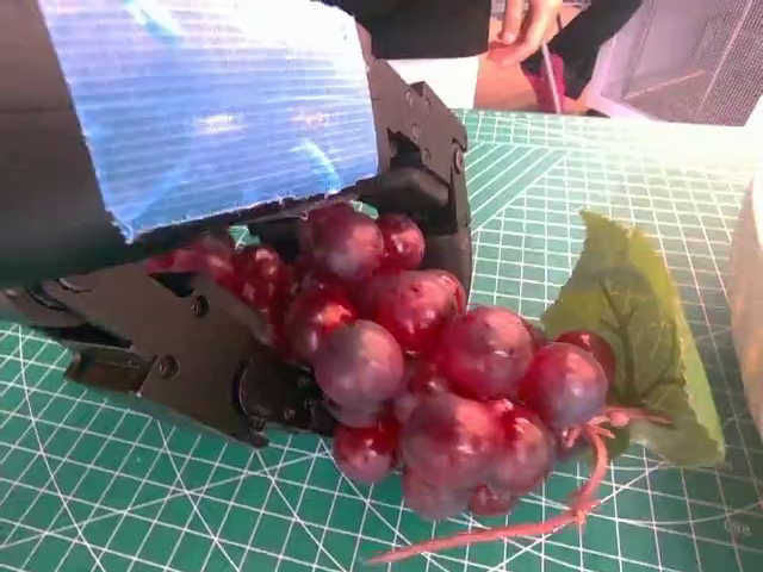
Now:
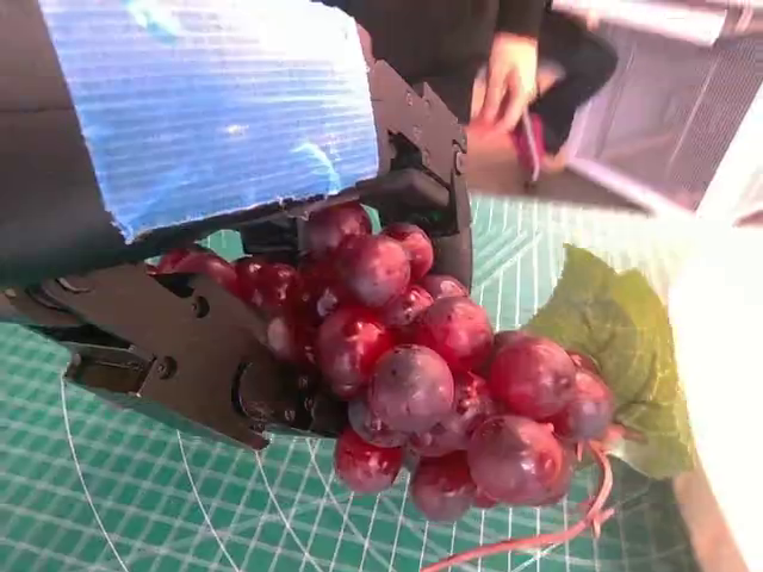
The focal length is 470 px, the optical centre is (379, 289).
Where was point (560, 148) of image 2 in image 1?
[582, 91]
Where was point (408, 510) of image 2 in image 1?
hidden
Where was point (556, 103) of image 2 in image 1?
[577, 40]
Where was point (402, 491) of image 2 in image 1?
hidden
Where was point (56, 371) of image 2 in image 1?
hidden
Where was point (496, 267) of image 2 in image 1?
[520, 188]
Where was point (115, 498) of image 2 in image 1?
[66, 453]
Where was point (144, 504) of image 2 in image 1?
[100, 460]
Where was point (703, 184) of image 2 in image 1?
[737, 123]
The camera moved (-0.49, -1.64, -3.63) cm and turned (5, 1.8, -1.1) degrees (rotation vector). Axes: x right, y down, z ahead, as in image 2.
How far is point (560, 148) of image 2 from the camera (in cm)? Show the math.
Same point in image 1: (582, 91)
Lens distortion: small
Without the rotation = (582, 91) rotated by (-5, -1.8, 1.1) degrees = (562, 143)
Disparity in y = 143 - 148 = -5 px, too small to triangulate
Estimated depth ≈ 237.4 cm
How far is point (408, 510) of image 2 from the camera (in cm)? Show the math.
Same point in image 1: hidden, so can't triangulate
Estimated depth ≈ 17.2 cm
